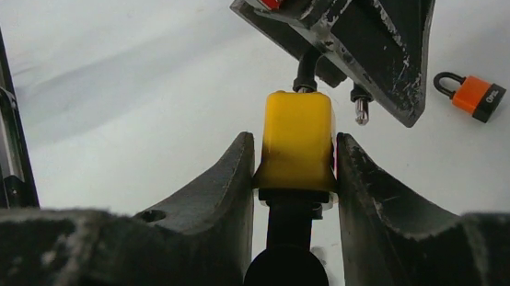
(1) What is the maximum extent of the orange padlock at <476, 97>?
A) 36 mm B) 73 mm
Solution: B
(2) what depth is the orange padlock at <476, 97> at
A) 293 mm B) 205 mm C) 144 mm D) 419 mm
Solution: D
